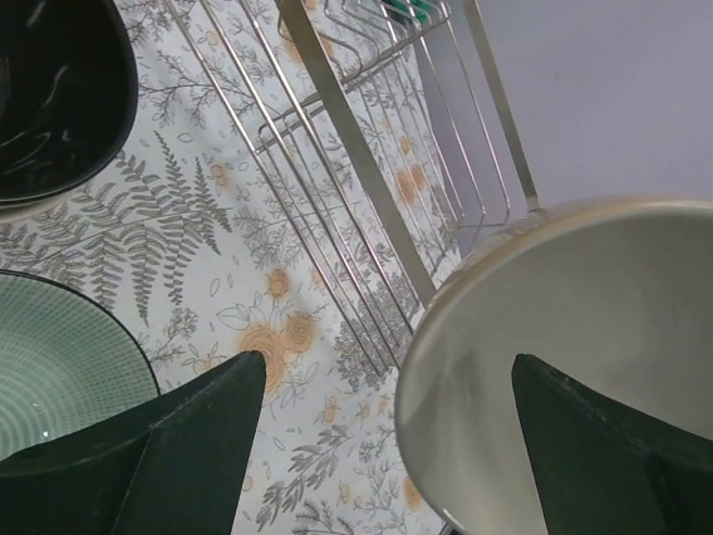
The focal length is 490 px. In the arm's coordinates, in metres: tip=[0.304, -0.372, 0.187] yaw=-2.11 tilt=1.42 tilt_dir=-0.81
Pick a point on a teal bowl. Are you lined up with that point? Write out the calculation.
Teal bowl: at (73, 369)
Where the gripper would land if it went straight down: (387, 365)
Gap right in the picture ≈ -0.030 m
Gap up in the picture ≈ 0.007 m
Picture right, in the arm's axes = (cos(yaw), sin(yaw)) = (cos(-2.11), sin(-2.11)) = (-0.513, -0.858)
Picture up, in the arm's axes = (-sin(yaw), cos(yaw)) = (0.858, -0.513)
Move = gap right * picture right + gap up * picture up = -0.030 * (-0.513, -0.858) + 0.007 * (0.858, -0.513) = (0.021, 0.022) m
Goal = tip + move = (0.304, -0.372) + (0.021, 0.022) = (0.325, -0.350) m
Length of the move = sqrt(0.021^2 + 0.022^2) = 0.030 m
Lined up (within 0.02 m)? 0.030 >= 0.02, so no
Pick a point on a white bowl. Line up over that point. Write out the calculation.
White bowl: at (665, 302)
Where the gripper would land if it went straight down: (387, 365)
Gap right in the picture ≈ 0.025 m
Gap up in the picture ≈ 0.014 m
Picture right, in the arm's axes = (cos(yaw), sin(yaw)) = (cos(-2.11), sin(-2.11)) = (-0.513, -0.858)
Picture up, in the arm's axes = (-sin(yaw), cos(yaw)) = (0.858, -0.513)
Move = gap right * picture right + gap up * picture up = 0.025 * (-0.513, -0.858) + 0.014 * (0.858, -0.513) = (-0.001, -0.029) m
Goal = tip + move = (0.304, -0.372) + (-0.001, -0.029) = (0.303, -0.401) m
Length of the move = sqrt((-0.001)^2 + (-0.029)^2) = 0.029 m
Lined up before the move (within 0.02 m)? 0.029 >= 0.02, so no
